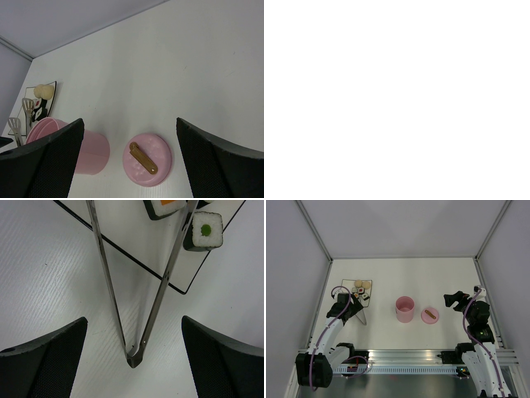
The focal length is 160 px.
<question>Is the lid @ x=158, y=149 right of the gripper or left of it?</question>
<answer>right</answer>
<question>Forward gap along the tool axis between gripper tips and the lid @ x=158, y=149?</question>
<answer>0.050 m</answer>
